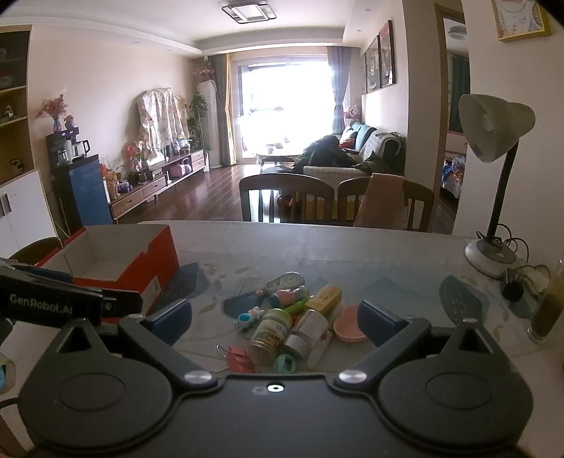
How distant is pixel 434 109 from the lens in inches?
64.25

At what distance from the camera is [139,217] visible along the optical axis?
2.843 metres

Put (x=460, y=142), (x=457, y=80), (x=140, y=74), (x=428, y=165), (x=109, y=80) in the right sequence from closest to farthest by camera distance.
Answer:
1. (x=428, y=165)
2. (x=109, y=80)
3. (x=140, y=74)
4. (x=457, y=80)
5. (x=460, y=142)

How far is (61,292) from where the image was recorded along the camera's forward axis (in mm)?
107

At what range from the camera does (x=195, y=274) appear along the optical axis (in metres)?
0.567

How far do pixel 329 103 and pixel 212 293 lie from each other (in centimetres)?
469.7

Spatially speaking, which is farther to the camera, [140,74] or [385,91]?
[140,74]

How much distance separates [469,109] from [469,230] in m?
0.791

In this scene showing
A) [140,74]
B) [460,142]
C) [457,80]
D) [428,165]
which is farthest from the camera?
[460,142]

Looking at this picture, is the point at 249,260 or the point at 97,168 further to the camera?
the point at 97,168

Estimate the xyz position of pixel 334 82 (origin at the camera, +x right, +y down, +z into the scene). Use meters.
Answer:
(1.050, -2.871, 4.004)

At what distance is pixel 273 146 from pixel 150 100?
1979 mm

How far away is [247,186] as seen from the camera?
1.192 metres

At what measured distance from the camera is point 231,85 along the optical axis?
169.46 inches

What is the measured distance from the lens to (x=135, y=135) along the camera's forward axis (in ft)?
9.765

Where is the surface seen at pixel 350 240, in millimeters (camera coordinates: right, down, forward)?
(195, -6, 672)

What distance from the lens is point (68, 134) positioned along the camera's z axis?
180.7 centimetres

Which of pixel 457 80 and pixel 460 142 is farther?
pixel 460 142

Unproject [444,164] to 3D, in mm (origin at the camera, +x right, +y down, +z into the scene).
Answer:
(2476, -1149, 3156)

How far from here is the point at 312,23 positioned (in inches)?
119.59

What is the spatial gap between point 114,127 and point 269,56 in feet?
10.123

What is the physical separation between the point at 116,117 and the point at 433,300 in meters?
3.521

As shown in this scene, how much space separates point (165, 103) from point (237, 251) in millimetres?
3745
